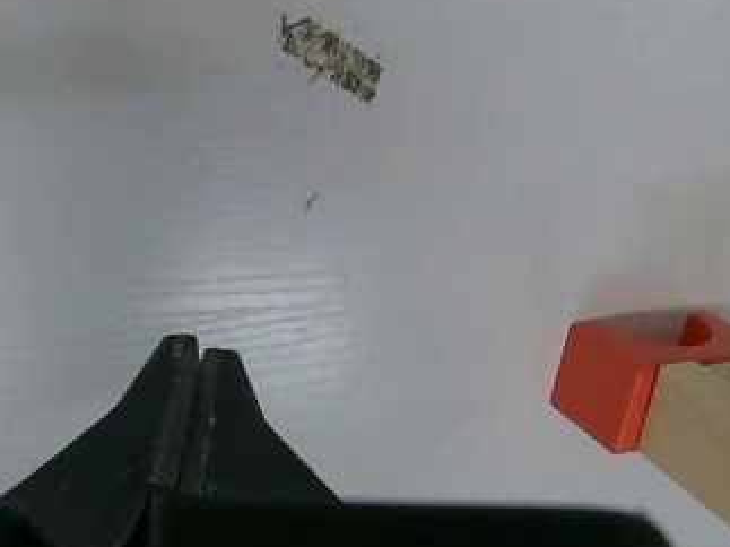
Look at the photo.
Question: Give me the depth of the spot at pixel column 222, row 107. Report lengths in mm.
Answer: 205

Question: Which is the more distant of the spot at pixel column 516, row 403 and the spot at pixel column 44, row 84?
Answer: spot at pixel column 516, row 403

Question: From the spot at pixel column 534, row 432, how far is the spot at pixel column 308, row 141? Report lengths in mm.
Answer: 135

